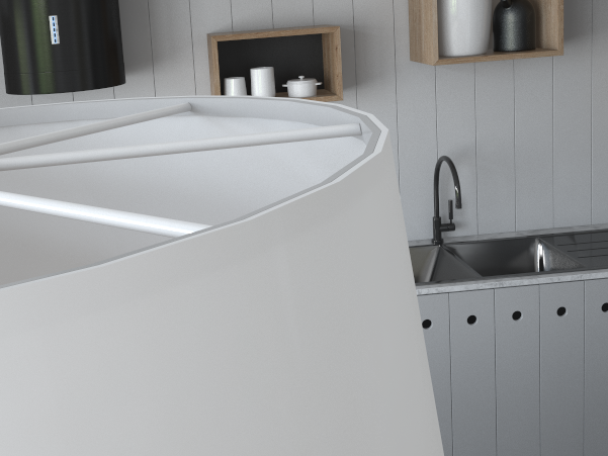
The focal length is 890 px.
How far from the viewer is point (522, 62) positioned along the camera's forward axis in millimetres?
3489

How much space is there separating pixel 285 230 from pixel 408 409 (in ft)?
0.30

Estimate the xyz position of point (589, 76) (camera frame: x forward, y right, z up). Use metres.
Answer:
(3.55, 1.09, 0.59)

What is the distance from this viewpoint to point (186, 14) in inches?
127

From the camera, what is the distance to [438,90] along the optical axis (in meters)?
3.46

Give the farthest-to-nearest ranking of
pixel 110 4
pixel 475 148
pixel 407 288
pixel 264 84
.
pixel 475 148, pixel 264 84, pixel 110 4, pixel 407 288

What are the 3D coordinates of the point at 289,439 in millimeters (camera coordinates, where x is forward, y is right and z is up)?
(222, -4, -51)

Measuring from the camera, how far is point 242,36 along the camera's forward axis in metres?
3.05

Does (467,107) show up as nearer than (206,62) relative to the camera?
No

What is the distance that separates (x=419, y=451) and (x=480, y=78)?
3.31 m

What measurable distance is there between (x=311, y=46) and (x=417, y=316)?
309 centimetres

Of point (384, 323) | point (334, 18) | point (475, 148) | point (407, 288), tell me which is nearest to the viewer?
point (384, 323)

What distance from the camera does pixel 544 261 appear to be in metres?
3.51

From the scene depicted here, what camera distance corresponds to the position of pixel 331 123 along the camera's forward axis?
1.31 ft

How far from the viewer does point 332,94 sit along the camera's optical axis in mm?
3188

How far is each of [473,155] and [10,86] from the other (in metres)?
1.77

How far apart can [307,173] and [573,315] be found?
2.86 m

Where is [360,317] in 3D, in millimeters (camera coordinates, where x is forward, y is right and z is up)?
(251, 15, -24)

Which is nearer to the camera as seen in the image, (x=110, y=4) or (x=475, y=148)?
(x=110, y=4)

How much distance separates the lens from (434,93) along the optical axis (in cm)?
346

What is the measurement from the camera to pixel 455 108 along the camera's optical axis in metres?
3.49

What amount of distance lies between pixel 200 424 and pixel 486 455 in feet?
10.4

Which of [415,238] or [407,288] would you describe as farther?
[415,238]
